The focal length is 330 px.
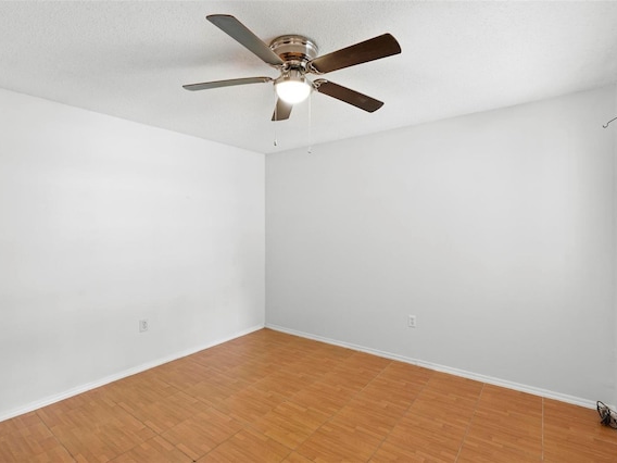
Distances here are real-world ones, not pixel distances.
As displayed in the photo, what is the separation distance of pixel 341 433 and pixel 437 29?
8.36 feet

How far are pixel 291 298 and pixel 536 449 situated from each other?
289 centimetres

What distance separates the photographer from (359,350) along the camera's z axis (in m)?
3.75

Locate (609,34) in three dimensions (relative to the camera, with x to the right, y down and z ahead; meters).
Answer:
(1.61, -1.05, 1.73)

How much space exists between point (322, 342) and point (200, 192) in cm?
230

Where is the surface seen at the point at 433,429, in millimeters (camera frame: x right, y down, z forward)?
(877, 1384, 2291)

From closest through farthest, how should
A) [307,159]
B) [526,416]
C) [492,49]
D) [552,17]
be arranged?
1. [552,17]
2. [492,49]
3. [526,416]
4. [307,159]

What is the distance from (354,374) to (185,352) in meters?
1.88

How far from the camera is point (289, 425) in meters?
2.38

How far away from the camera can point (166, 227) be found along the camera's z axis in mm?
3568

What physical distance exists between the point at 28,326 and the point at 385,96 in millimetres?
3326

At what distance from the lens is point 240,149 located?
4.33m

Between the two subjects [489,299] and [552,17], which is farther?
[489,299]

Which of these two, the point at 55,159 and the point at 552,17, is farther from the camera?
the point at 55,159

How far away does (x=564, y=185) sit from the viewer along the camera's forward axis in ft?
8.43

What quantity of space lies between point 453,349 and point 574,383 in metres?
0.91

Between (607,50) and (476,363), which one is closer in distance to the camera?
(607,50)

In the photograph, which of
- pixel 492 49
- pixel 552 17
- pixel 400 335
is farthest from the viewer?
pixel 400 335

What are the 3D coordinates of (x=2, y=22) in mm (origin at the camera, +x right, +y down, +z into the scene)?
(-1539, -1053, 1704)

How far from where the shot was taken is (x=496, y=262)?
2.89m

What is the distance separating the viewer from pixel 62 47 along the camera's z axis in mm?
1933

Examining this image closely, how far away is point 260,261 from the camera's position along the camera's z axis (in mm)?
4611

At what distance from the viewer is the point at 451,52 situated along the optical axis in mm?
1942
